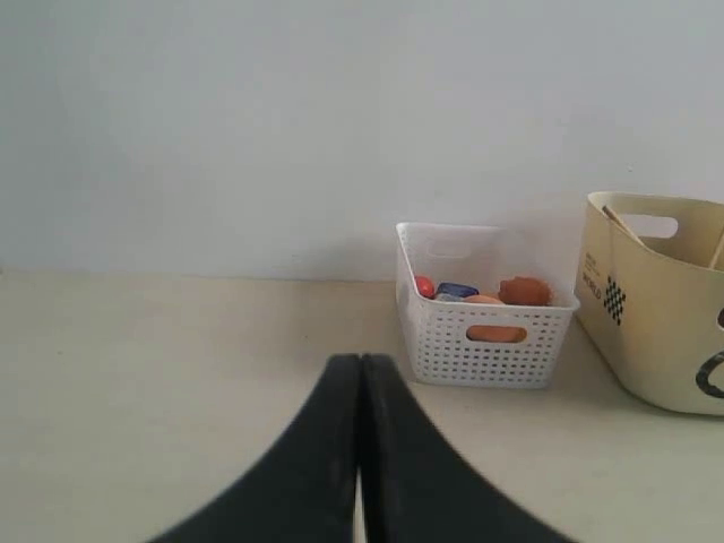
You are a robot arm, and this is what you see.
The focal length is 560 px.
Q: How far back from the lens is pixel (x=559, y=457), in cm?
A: It's about 43.4 centimetres away.
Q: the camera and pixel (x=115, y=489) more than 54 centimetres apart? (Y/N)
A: N
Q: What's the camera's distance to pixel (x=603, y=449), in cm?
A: The camera is 44.7 centimetres from pixel (x=603, y=449).
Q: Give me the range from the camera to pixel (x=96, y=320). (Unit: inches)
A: Pixel (x=96, y=320) sits about 23.1 inches away.
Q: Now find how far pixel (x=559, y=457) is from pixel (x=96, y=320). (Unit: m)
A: The distance is about 0.464 metres.
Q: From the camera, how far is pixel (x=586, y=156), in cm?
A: Approximately 67.5 centimetres.
